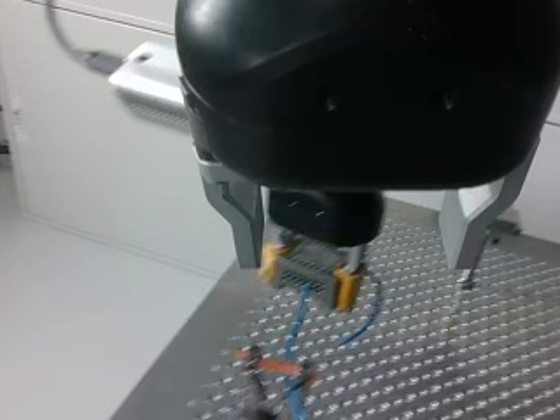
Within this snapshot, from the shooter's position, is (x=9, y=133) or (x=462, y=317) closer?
(x=462, y=317)

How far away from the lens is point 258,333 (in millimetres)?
503

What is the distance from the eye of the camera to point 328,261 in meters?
0.341

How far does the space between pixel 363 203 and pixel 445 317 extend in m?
0.305

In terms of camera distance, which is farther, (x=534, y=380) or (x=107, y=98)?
(x=107, y=98)

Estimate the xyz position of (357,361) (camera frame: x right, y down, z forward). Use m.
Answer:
(0.072, 0.140, 0.485)

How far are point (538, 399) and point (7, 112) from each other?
160.3 cm

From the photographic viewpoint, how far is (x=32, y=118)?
1.592m

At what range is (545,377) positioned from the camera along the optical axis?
1.621 ft

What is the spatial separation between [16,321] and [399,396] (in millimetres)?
1283

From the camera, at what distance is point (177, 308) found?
154.6cm

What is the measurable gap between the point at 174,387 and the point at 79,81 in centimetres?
122.0

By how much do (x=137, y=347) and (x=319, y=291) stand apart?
3.913ft

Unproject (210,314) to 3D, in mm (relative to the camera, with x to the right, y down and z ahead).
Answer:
(-67, 101, 518)

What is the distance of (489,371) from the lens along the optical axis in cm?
49.0

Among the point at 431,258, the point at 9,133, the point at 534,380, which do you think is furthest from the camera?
the point at 9,133

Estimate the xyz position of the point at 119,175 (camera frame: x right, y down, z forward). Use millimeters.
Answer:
(-463, -99, 1583)

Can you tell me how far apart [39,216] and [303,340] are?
152.6cm

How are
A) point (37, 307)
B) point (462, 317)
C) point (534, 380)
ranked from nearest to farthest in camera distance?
point (534, 380) → point (462, 317) → point (37, 307)

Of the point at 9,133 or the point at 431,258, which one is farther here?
the point at 9,133

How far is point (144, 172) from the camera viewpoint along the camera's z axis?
1546 mm

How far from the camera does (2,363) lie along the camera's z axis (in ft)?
4.380

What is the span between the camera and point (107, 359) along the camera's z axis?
1.375 meters
